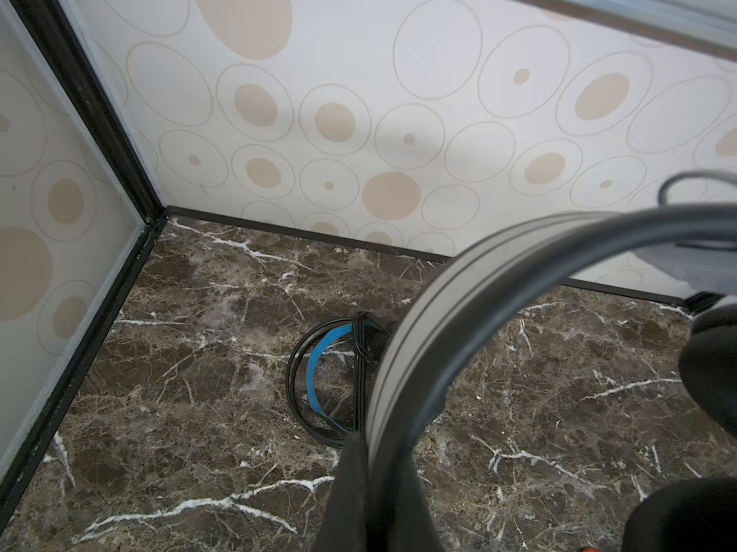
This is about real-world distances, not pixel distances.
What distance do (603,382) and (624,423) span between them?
0.065 metres

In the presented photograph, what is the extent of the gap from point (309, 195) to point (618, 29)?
1.503 feet

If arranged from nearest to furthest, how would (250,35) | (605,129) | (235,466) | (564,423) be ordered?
(250,35) < (235,466) < (605,129) < (564,423)

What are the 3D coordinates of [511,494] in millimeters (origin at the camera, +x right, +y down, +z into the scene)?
(204, 291, 437)

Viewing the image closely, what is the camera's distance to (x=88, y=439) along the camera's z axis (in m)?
0.386

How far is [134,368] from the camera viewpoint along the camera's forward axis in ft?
1.424

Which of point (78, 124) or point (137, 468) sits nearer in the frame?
point (137, 468)

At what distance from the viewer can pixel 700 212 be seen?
0.062 m

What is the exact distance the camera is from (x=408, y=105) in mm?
421

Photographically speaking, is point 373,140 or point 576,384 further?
point 576,384

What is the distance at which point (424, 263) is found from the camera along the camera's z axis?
2.014 ft

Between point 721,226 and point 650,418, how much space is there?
67.7 centimetres

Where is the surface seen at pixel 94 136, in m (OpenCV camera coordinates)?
(-0.393, -0.188, 0.450)

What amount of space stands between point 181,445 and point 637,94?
0.713 m

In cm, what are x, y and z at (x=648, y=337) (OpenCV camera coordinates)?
(57.0, 11.7, 62.1)

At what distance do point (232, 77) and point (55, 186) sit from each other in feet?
0.879

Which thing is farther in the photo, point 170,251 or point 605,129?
point 170,251

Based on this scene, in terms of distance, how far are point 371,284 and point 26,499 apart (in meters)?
0.494

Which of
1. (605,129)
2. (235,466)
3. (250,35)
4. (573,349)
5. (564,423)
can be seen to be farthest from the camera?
(573,349)

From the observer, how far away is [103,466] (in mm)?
376

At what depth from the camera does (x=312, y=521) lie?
384 millimetres

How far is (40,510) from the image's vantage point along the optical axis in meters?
0.348

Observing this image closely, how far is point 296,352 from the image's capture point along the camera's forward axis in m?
0.449
